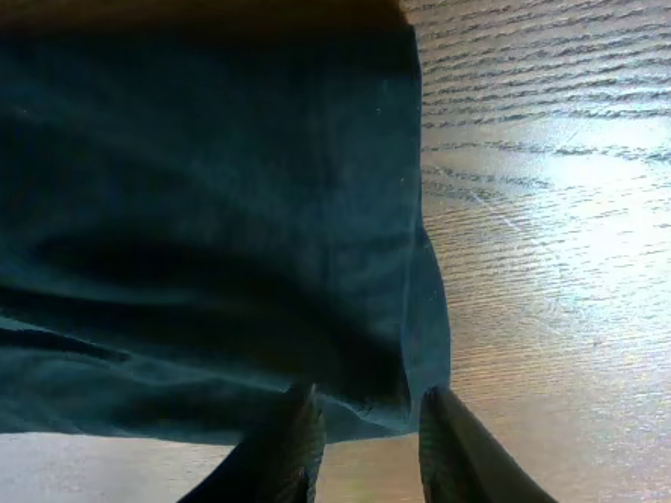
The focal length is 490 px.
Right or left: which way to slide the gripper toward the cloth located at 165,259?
Left, that's it.
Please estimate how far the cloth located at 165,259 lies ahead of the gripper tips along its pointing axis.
2.3 in more.
